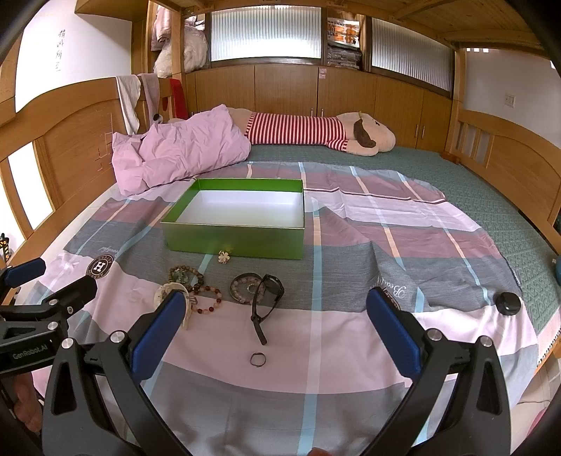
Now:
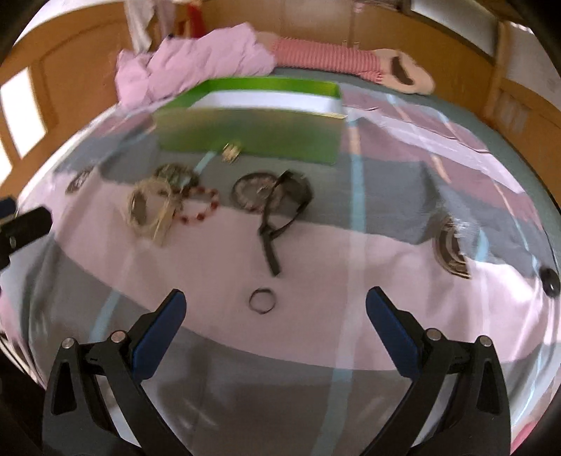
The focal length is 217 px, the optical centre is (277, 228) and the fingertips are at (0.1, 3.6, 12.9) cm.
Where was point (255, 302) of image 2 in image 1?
[254, 360]
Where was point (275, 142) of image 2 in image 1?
[255, 248]
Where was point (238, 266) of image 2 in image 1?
[240, 340]
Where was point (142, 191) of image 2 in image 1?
[166, 290]
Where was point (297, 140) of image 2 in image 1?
[271, 245]
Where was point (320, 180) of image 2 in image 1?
[291, 273]
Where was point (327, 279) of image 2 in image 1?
[297, 343]
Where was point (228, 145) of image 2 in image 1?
[222, 252]
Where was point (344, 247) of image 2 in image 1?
[307, 322]
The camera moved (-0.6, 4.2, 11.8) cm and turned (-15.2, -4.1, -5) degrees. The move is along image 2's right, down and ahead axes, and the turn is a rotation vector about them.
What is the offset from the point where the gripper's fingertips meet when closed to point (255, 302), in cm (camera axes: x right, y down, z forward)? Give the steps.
Same point in image 1: (254, 360)
Lens distortion: too large to triangulate
Depth ~ 16.2 cm
Right of the camera ~ -1.7 cm
Down from the camera ~ 5.8 cm
From the fingertips = (right, down, depth) - fingertips = (-1.7, 5.8, 16.2) - (0.1, 3.6, 12.9) = (-1.8, 2.2, 3.3) cm
Between the fingers? no
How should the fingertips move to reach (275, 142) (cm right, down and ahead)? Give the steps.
Same point in image 1: (255, 248)
Lens distortion: too large to triangulate
Depth ~ 26.6 cm
Right of the camera ~ -0.3 cm
Down from the camera ~ -11.2 cm
From the fingertips = (right, down, depth) - fingertips = (-0.3, -11.2, 26.6) - (0.1, 3.6, 12.9) = (-0.4, -14.8, 13.7) cm
Between the fingers? no
